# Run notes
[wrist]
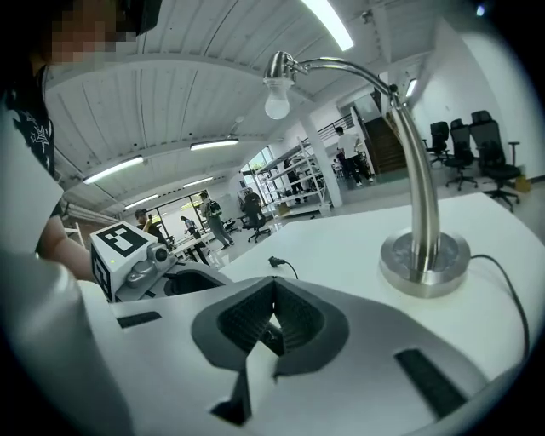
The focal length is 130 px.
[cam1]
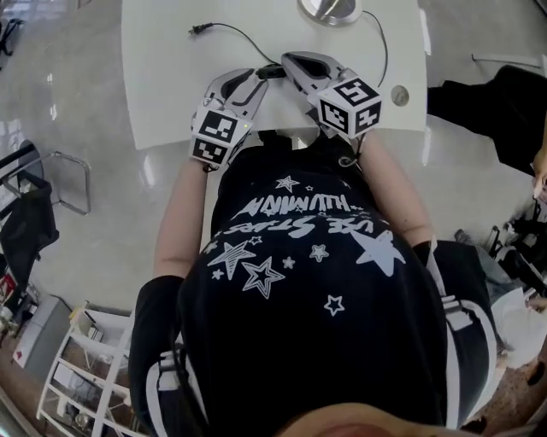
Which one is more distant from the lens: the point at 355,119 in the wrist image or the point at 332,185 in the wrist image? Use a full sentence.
Checking the point at 355,119 in the wrist image against the point at 332,185 in the wrist image, the farther from the camera turns out to be the point at 355,119 in the wrist image.
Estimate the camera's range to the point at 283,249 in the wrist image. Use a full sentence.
The z-distance from the camera to the point at 283,249 in the wrist image is 0.41m.
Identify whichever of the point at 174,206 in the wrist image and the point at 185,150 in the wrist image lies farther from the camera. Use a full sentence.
As for the point at 174,206 in the wrist image and the point at 185,150 in the wrist image, the farther away is the point at 174,206 in the wrist image.
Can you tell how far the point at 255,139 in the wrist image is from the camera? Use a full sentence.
In camera coordinates, the point at 255,139 in the wrist image has a depth of 3.58m.
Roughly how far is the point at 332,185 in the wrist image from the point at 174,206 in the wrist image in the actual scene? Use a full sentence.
The actual distance between the point at 332,185 in the wrist image and the point at 174,206 in the wrist image is close to 5.32m.
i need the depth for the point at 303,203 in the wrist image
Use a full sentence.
The range from the camera to the point at 303,203 in the wrist image is 4.17m.
